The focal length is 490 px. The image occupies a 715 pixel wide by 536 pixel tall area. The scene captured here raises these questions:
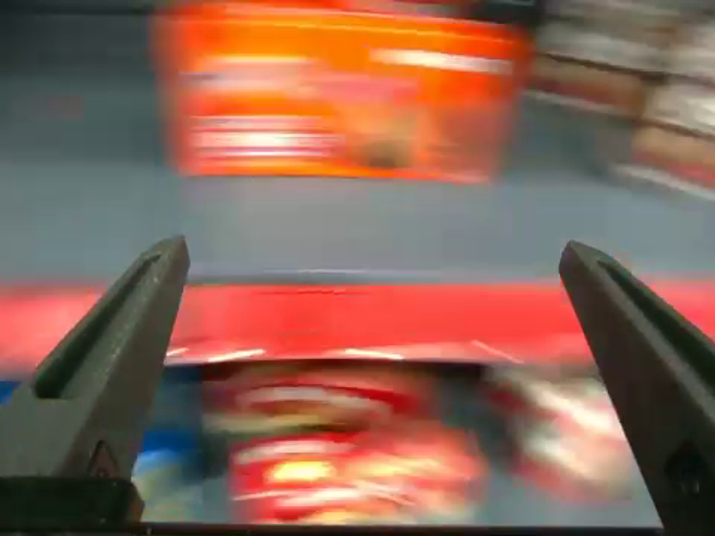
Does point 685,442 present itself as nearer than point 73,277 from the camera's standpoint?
Yes

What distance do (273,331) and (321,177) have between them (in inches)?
4.74

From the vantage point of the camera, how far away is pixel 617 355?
0.327 ft

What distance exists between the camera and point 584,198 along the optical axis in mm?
343

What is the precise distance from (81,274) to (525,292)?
0.231 m

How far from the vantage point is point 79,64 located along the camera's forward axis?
0.445m

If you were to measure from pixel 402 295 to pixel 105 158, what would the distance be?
0.748 ft

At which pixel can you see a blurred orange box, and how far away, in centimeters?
[338, 90], 29.0 centimeters

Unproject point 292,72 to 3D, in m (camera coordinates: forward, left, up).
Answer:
(0.282, 0.037, 0.114)

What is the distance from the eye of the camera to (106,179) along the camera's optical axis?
0.311m

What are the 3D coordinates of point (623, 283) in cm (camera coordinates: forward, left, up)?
(10.7, -5.7, -0.3)

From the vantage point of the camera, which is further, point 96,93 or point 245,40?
point 96,93

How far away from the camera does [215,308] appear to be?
0.249 metres

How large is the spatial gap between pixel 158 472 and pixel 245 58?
389 millimetres

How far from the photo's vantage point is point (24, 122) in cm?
35.9

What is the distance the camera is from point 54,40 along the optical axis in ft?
1.529

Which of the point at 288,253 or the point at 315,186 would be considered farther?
the point at 315,186

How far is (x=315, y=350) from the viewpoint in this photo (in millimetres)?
260
